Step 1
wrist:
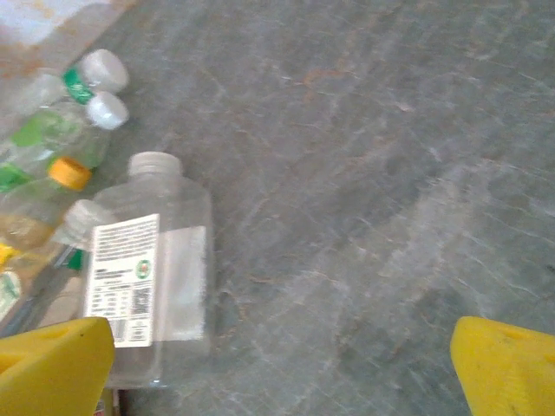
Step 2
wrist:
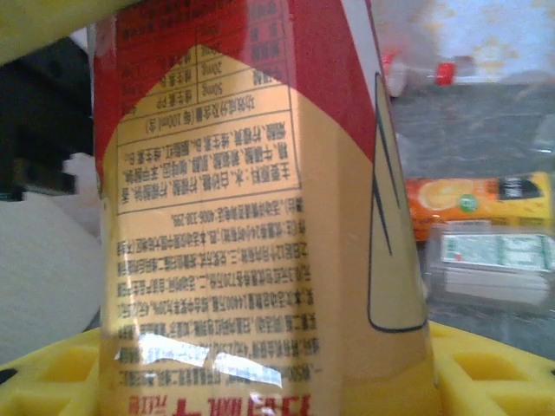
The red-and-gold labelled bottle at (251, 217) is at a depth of 6 cm.
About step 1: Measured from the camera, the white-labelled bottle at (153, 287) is 21 cm away.
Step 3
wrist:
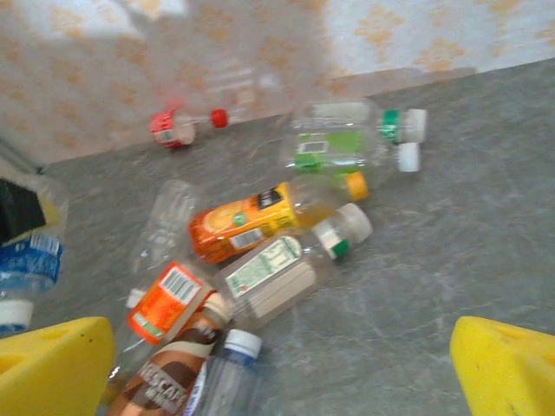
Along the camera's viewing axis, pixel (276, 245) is 33 cm out.
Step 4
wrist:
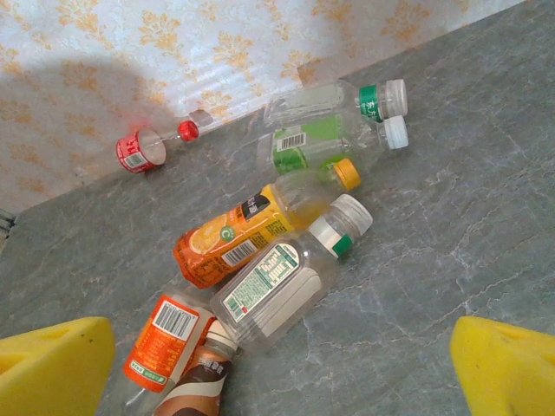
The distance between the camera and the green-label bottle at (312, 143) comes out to 35 cm.
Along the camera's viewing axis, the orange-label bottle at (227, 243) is 34 cm out.
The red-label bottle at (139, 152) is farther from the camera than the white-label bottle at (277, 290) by 23 cm.
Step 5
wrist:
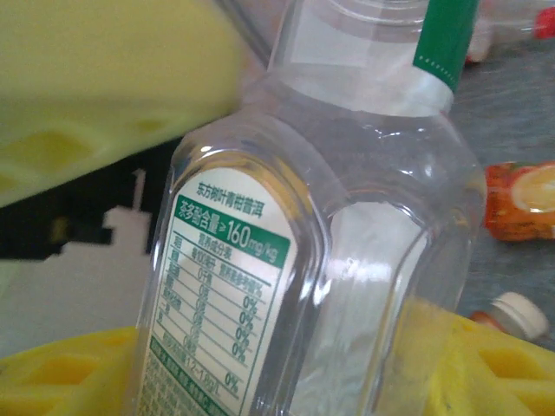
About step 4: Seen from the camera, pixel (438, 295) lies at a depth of 28 cm.
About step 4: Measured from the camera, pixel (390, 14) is 42 cm away.
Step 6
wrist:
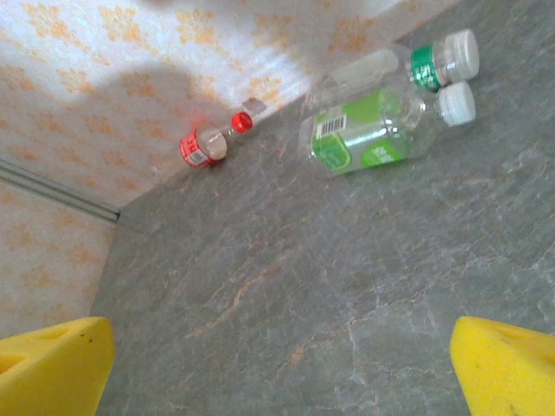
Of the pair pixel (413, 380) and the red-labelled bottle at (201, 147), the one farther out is the red-labelled bottle at (201, 147).
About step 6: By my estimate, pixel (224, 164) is 56 cm from the camera.
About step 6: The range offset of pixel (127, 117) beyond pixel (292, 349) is 24 cm.
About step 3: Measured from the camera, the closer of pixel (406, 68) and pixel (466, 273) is pixel (466, 273).
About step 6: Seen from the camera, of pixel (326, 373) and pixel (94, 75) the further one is pixel (94, 75).
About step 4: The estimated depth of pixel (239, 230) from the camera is 33 cm.
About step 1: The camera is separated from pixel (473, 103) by 22 cm.
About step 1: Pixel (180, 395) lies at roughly 24 cm from the camera.
